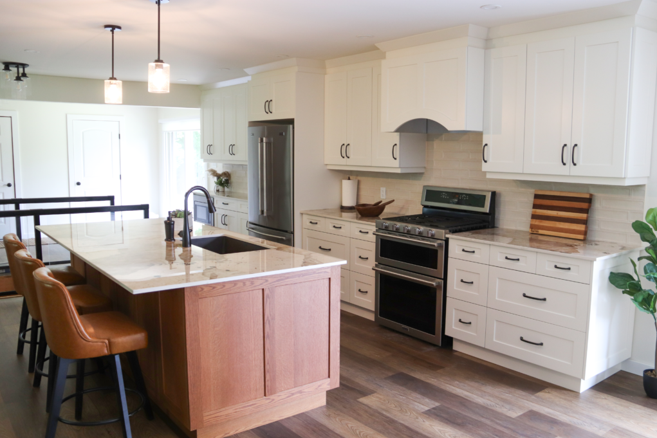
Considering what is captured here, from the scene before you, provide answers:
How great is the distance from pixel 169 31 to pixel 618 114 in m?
3.12

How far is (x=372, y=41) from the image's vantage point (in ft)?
13.8

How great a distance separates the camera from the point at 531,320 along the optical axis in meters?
3.35

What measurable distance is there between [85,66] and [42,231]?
7.59 ft

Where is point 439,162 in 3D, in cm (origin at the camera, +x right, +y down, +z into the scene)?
(98, -50, 459)

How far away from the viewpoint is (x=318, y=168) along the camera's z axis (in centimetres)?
526

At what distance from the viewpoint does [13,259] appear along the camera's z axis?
126 inches

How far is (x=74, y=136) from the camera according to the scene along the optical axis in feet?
27.6

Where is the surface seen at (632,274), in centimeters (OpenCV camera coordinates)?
(199, 37, 342)

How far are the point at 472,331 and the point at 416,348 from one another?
0.46m

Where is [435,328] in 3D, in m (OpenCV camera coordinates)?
(0.80, 0.82, 3.92)

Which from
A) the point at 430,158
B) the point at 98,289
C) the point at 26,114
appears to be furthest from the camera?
the point at 26,114

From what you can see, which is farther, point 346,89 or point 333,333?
point 346,89

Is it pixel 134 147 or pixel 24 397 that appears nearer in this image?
pixel 24 397

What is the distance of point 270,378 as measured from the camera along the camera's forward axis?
2736 mm

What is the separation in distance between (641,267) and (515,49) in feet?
5.47

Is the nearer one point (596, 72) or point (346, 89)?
point (596, 72)

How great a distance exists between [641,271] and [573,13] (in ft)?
5.57

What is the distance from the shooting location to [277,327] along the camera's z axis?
8.94 feet

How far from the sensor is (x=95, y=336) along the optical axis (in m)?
2.41

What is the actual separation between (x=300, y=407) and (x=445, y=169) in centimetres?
249

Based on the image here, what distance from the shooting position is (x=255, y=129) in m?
5.46

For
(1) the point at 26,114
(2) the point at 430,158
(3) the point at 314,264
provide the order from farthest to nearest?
(1) the point at 26,114, (2) the point at 430,158, (3) the point at 314,264
